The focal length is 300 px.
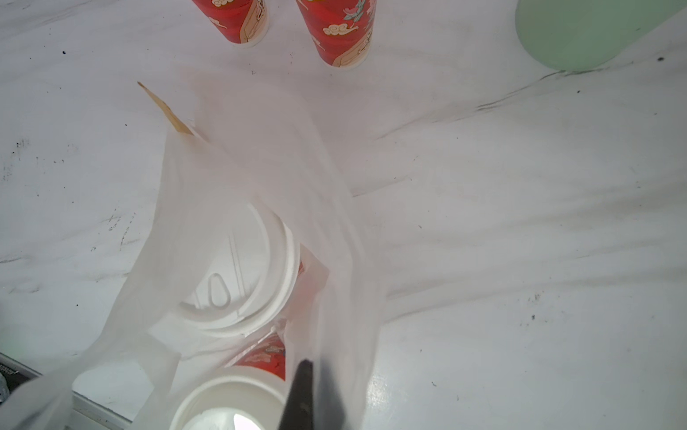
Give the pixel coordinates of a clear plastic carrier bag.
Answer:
[255,162]

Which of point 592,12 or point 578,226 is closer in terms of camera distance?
point 592,12

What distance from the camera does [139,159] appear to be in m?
0.349

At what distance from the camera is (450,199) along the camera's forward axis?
12.61 inches

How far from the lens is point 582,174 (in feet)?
1.024

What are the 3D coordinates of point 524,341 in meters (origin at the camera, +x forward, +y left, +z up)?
(0.311, -0.173, -0.114)

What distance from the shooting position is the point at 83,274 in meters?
0.351

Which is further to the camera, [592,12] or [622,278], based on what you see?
[622,278]

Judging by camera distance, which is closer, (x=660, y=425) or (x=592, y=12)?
(x=592, y=12)

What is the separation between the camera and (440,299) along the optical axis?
318 millimetres

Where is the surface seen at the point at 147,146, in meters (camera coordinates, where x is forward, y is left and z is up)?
(0.349, 0.248, 0.081)

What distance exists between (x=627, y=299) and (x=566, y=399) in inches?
4.06

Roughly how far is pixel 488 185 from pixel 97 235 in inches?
18.37

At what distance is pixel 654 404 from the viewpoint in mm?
302

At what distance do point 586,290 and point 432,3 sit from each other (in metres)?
0.309

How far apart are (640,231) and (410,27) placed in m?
0.287

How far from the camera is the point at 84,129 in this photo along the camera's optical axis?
0.357 metres

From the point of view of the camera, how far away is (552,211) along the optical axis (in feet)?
1.027
